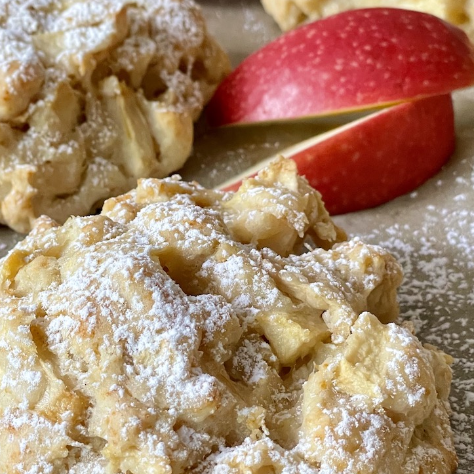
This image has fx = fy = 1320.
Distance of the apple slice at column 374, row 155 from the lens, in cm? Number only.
32.1

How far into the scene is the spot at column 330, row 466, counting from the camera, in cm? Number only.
23.9

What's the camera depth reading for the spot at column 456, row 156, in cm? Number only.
33.5

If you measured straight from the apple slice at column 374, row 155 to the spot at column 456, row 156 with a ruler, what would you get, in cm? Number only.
2.6

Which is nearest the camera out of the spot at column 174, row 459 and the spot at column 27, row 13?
spot at column 174, row 459

